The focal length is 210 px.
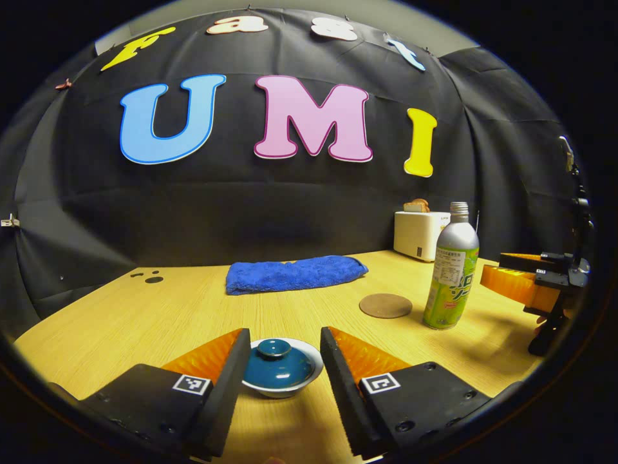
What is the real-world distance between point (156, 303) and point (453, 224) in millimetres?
553

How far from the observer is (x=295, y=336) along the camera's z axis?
0.859ft

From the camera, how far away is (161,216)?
48.5 centimetres

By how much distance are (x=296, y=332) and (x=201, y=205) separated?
0.453 meters

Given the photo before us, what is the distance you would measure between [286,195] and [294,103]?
322mm

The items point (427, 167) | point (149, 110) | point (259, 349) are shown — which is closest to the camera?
point (259, 349)

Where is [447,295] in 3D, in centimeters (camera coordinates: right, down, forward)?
(18.9, 9.2, 21.9)

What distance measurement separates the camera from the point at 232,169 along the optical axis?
0.513m

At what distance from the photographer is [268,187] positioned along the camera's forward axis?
558 mm

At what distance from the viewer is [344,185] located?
2.025 feet

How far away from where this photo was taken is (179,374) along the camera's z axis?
0.058 metres

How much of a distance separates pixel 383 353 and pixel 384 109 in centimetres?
76.0

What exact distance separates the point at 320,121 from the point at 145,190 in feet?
1.846

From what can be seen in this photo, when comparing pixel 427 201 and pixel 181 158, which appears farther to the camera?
pixel 427 201

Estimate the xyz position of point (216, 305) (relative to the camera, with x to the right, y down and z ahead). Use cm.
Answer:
(-18.1, 16.6, 35.6)

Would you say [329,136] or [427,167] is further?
[427,167]

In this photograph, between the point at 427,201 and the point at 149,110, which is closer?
the point at 149,110

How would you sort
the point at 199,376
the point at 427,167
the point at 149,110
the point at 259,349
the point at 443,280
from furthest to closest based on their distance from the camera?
the point at 427,167 > the point at 149,110 > the point at 443,280 > the point at 259,349 > the point at 199,376

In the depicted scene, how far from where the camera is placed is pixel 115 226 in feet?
1.422

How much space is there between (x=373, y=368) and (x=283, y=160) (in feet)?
1.857

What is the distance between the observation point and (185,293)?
39.6cm

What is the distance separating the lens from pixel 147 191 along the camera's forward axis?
17.63 inches

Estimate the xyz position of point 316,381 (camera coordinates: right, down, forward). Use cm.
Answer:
(1.4, 17.6, 16.1)
